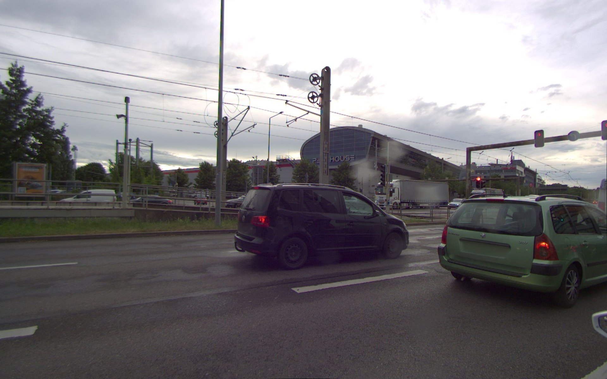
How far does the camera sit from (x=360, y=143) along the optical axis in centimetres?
7264

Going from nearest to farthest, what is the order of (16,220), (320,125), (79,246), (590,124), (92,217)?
(79,246)
(16,220)
(92,217)
(320,125)
(590,124)

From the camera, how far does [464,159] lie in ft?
80.3

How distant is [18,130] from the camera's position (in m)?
27.7

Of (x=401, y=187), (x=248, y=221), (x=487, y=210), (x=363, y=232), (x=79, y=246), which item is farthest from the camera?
(x=401, y=187)

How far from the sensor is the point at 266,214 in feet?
19.0

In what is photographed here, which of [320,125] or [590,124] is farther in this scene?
[590,124]

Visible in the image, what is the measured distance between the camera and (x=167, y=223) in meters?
10.9

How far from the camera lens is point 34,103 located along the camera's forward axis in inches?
1137

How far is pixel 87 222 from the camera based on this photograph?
398 inches

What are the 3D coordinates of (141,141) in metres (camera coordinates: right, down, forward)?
(-22.09, -6.59, 41.91)

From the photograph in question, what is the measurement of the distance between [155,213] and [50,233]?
3.75m

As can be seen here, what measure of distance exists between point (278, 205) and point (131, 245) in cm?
439

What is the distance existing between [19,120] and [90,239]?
2917 cm

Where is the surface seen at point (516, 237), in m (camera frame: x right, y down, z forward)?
(2.89, 0.61, 4.26)

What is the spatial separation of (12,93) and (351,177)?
173 feet

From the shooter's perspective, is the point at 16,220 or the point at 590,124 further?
the point at 590,124

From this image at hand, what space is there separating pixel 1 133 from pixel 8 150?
1876 mm

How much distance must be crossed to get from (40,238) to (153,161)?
1843 inches

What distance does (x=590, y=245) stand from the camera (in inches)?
188

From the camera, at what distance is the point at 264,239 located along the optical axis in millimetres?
5680

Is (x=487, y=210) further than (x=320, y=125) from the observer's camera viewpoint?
No

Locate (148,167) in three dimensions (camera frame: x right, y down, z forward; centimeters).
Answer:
(-2578, -382, 5087)
